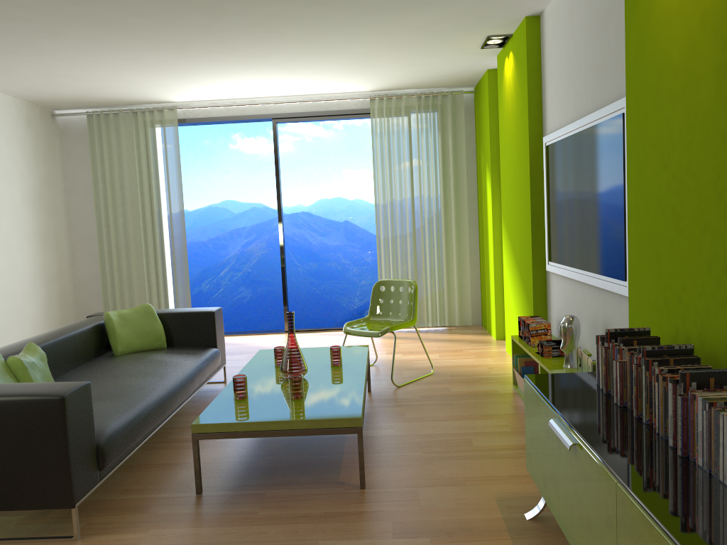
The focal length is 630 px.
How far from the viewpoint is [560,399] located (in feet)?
7.55

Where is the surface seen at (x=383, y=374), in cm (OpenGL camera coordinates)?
(16, -83, -513)

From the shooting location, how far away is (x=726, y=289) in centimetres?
199

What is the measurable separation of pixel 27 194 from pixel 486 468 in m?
5.46

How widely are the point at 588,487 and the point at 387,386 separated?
296 cm

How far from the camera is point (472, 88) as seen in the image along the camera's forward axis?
6.92m

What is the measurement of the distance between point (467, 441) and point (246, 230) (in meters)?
10.2

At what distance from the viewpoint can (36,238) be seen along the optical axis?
6.51 metres

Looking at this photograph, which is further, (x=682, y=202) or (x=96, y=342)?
(x=96, y=342)

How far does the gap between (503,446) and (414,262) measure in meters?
3.71

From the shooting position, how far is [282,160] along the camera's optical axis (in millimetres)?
13130

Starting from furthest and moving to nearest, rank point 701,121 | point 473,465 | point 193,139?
point 193,139
point 473,465
point 701,121

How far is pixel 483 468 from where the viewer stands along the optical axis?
315 cm

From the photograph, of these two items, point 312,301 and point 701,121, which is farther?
point 312,301

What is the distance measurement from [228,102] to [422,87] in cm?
215

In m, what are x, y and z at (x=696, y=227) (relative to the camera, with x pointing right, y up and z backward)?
(1.15, 0.16, -2.17)

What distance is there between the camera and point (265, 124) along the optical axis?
42.8ft

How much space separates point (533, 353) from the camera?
3940 mm

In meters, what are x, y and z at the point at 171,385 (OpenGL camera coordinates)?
(-1.14, -0.68, -3.75)

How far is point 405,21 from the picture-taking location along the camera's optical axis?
4423 millimetres

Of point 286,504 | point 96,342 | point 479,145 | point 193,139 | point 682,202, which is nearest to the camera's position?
point 682,202

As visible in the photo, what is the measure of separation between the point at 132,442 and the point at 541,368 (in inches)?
90.4

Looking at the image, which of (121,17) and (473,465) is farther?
(121,17)
